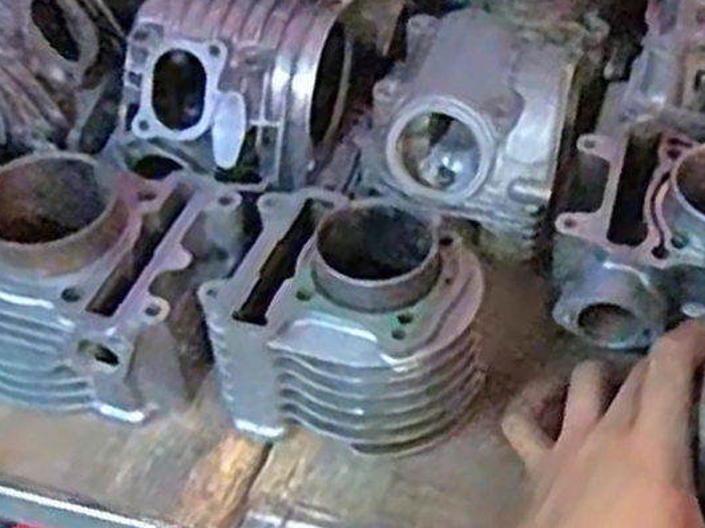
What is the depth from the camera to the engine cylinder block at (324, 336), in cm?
50.0
